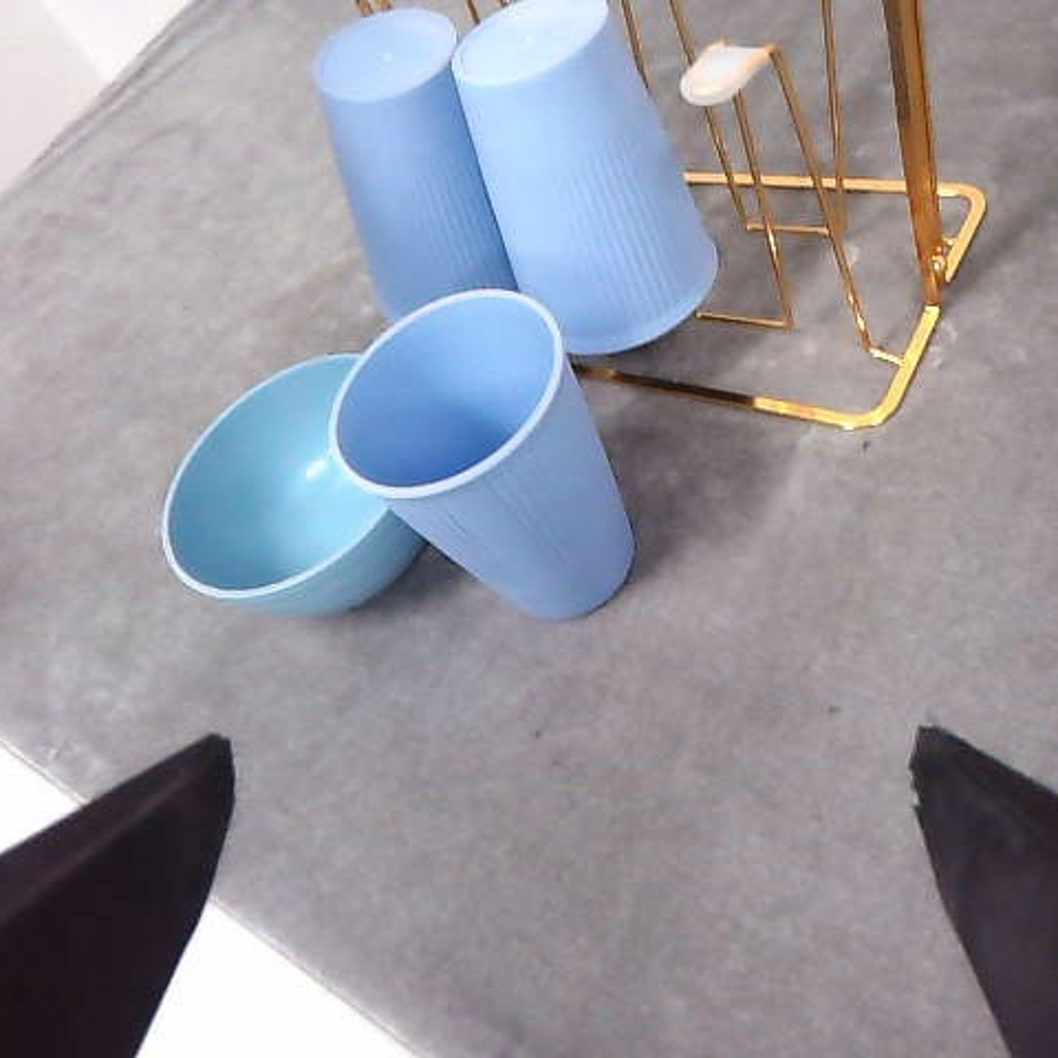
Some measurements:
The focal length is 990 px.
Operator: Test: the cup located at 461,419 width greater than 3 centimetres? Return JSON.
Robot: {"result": true}
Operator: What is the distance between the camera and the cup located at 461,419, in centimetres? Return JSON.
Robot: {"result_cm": 36.3}
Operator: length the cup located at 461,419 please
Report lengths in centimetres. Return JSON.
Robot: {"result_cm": 11.7}
